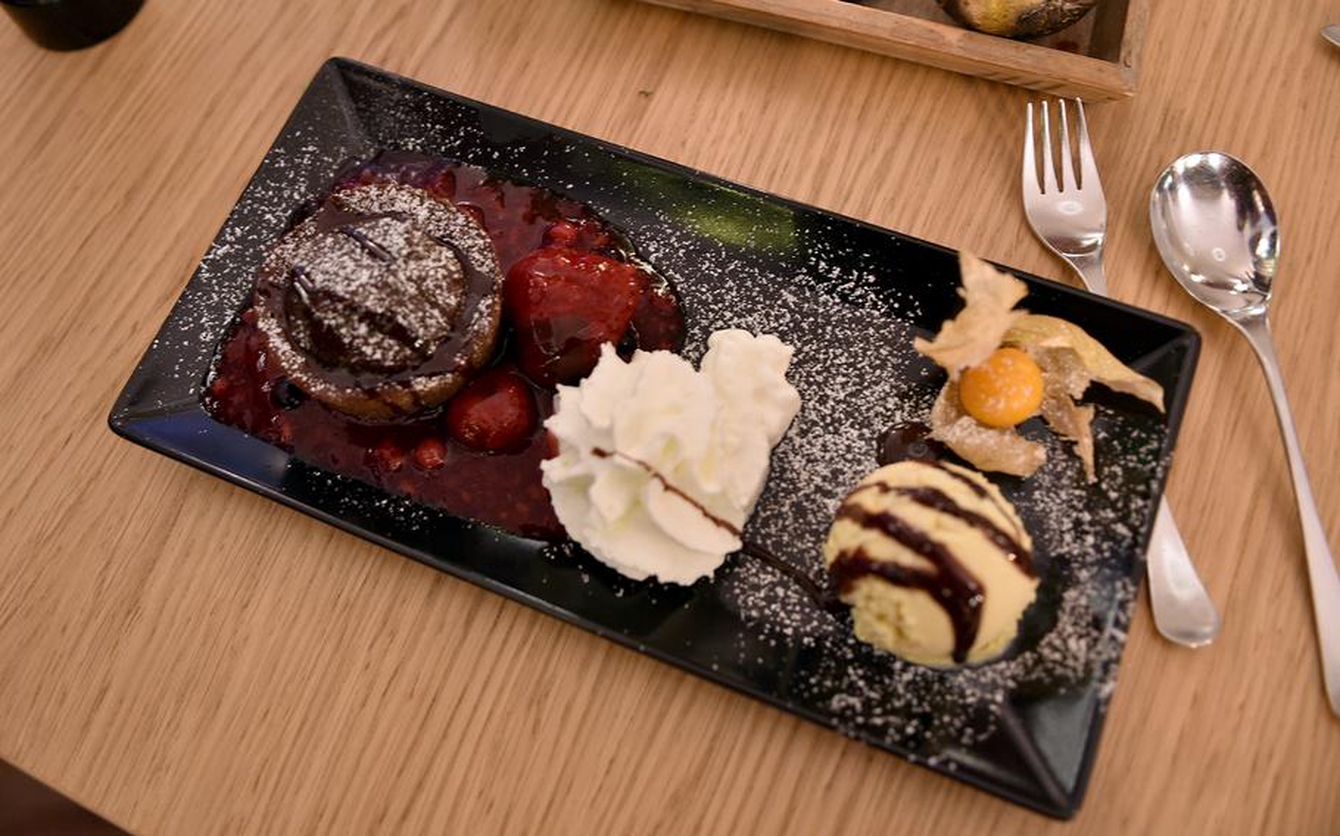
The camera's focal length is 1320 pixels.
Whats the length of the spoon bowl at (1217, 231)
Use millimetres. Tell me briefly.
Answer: Best guess, 54 millimeters.
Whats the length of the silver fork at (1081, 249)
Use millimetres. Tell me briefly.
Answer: Best guess, 178 millimeters.
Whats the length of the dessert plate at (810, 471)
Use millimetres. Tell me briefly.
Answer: Best guess, 295 millimeters.
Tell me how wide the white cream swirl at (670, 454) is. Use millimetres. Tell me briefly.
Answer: roughly 61 millimeters
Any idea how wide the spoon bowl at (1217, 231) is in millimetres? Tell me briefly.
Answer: roughly 38 millimeters
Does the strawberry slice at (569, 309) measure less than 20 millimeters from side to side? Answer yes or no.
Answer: no
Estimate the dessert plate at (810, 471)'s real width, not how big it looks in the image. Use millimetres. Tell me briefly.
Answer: Close to 143 millimeters.
